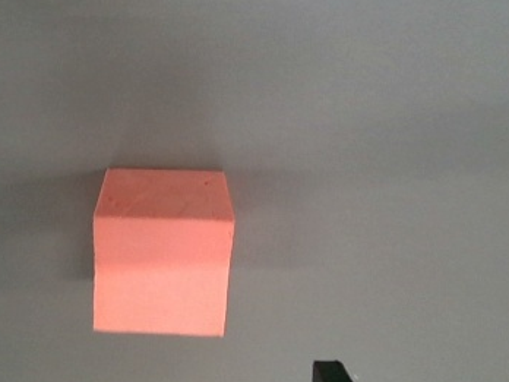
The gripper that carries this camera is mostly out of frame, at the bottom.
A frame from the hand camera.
* **gap fingertips the small matte orange cube at (161, 249) (centimeters):** 9.2
